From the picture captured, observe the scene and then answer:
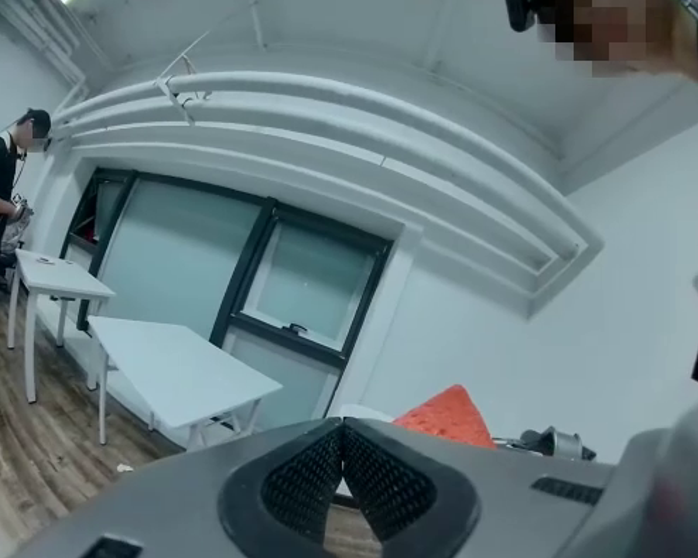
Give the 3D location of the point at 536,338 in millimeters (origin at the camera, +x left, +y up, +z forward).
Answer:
(-1273, -356, 1148)

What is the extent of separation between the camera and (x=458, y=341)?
1109mm

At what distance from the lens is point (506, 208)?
99.2 cm

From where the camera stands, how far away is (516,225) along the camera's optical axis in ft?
3.682

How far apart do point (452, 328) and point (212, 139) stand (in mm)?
1993

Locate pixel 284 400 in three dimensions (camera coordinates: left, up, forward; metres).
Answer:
(0.447, -0.839, 1.288)

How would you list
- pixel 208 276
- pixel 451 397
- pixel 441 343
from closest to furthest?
pixel 451 397, pixel 441 343, pixel 208 276

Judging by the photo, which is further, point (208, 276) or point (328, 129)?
point (208, 276)

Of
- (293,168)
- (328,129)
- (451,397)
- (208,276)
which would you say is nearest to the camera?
(451,397)

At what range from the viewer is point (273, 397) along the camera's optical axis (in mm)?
1286

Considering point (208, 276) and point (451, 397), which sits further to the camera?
point (208, 276)

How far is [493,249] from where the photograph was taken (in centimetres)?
125.0

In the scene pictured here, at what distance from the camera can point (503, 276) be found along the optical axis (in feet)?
4.005

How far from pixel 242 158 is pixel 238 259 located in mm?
683

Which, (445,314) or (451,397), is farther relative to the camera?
(445,314)

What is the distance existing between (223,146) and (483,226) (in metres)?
1.778

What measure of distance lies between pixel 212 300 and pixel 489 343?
186.3 cm

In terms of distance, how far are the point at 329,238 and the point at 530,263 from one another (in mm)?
1417

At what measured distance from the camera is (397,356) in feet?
3.527

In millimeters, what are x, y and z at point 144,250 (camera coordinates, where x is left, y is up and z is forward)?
(1724, 304, 1391)

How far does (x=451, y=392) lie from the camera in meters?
0.155

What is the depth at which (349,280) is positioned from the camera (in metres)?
1.451

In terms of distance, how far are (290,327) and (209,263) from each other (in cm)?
78.4
